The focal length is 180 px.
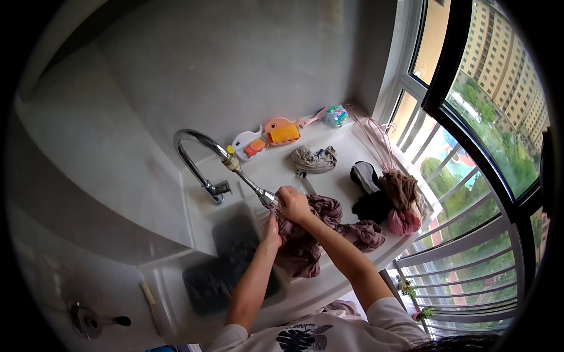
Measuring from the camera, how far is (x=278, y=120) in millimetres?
698

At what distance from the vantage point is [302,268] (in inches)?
19.54

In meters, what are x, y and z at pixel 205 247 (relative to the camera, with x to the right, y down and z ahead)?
(-0.268, 0.271, 0.585)

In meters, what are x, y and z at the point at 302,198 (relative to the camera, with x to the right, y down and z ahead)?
(0.071, 0.074, 0.529)

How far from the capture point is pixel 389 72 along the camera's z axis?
1.843 ft

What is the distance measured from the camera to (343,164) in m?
0.689

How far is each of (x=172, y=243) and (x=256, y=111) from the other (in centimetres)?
65.0

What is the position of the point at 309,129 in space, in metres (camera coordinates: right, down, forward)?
(0.133, -0.184, 0.737)

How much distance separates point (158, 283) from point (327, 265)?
0.638 m

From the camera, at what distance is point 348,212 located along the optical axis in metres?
0.588

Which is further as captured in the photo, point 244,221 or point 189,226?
point 244,221

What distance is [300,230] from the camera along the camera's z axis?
1.695 ft

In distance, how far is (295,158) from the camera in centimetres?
68.8

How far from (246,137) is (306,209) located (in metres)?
0.357

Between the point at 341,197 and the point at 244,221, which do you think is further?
the point at 244,221

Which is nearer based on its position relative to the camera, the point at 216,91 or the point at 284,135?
the point at 216,91

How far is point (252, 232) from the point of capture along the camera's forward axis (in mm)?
678

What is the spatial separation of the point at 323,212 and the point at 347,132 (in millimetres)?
412

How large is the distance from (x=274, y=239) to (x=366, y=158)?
1.632 ft

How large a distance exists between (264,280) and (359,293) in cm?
25.1

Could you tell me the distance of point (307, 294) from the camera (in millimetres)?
451
